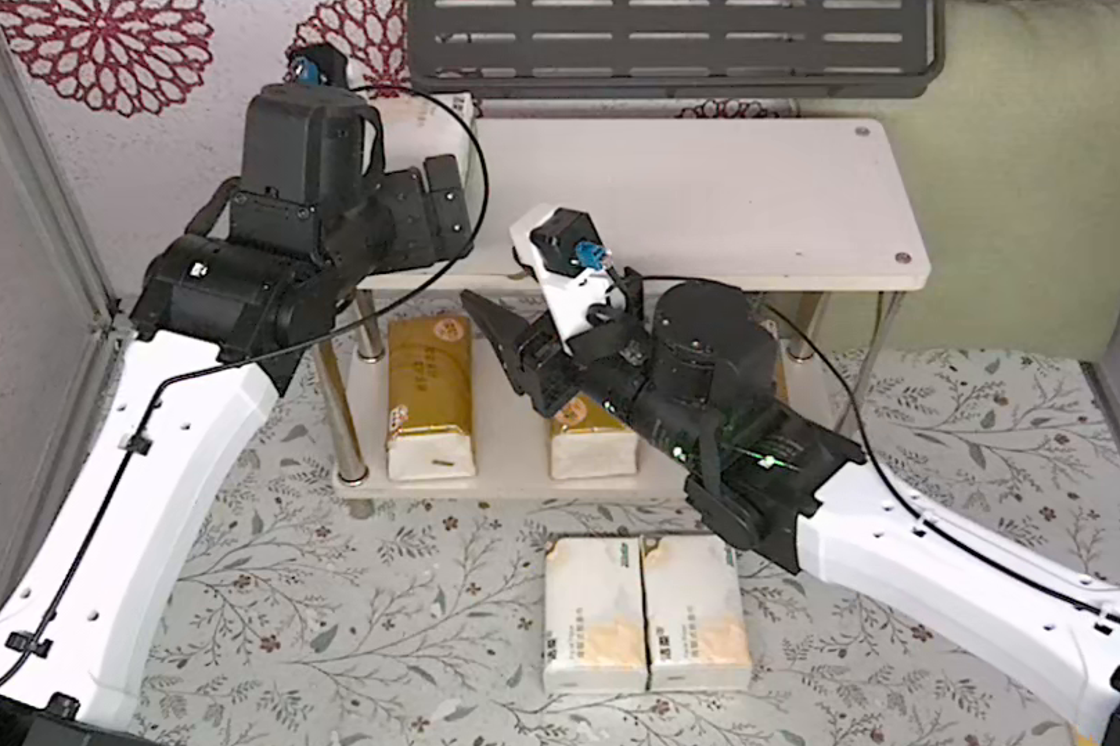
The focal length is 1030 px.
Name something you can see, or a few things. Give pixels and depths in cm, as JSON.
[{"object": "green fabric cushion", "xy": [1025, 173], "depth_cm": 100.1}]
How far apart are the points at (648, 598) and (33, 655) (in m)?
0.59
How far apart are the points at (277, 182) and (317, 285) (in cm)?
6.0
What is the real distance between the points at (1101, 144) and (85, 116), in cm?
102.1
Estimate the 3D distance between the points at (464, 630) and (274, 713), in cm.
18.3
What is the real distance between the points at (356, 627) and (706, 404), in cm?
50.6
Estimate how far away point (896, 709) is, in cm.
91.8
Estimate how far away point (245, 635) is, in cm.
96.3
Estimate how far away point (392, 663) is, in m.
0.95
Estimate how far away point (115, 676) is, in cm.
45.2
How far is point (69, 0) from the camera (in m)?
0.99
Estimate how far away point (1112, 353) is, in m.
1.19
